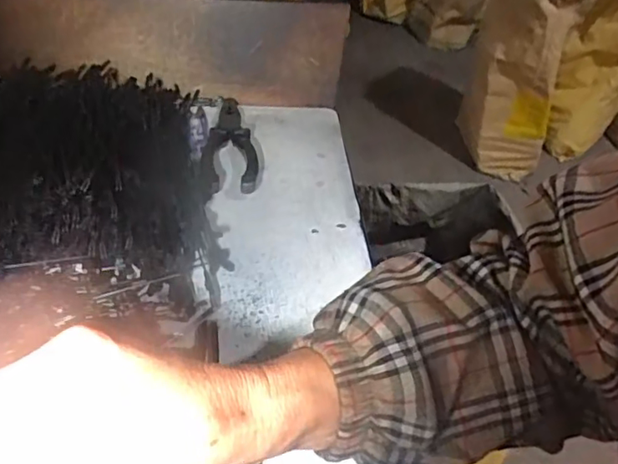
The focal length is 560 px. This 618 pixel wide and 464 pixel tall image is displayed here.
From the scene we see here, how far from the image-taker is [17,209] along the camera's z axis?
367 mm

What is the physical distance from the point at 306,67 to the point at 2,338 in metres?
0.415

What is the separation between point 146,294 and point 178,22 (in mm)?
327

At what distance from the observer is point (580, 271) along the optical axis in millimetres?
279

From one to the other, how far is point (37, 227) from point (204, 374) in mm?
208

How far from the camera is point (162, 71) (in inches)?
23.68

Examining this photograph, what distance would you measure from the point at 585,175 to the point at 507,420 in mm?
130

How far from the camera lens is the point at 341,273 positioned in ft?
1.379

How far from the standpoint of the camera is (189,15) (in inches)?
22.30

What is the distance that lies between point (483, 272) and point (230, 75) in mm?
391

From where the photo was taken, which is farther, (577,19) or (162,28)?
(577,19)

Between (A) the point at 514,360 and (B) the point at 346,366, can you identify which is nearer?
(B) the point at 346,366

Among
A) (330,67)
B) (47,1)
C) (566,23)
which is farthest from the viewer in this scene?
(566,23)

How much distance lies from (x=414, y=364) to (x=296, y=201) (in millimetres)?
247

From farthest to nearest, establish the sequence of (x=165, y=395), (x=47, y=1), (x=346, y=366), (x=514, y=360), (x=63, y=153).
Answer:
1. (x=47, y=1)
2. (x=63, y=153)
3. (x=514, y=360)
4. (x=346, y=366)
5. (x=165, y=395)

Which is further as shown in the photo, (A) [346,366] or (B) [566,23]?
(B) [566,23]

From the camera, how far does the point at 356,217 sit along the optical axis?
1.560 feet

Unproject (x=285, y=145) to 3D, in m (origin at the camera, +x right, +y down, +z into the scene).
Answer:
(-0.025, -0.086, 0.562)

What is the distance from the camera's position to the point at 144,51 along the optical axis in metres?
0.584

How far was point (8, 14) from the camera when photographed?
516mm

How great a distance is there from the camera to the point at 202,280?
39.9 cm

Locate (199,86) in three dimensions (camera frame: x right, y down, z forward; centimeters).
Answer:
(-12.2, -16.2, 61.3)

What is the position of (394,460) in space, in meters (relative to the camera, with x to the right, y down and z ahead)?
(0.041, 0.110, 0.281)
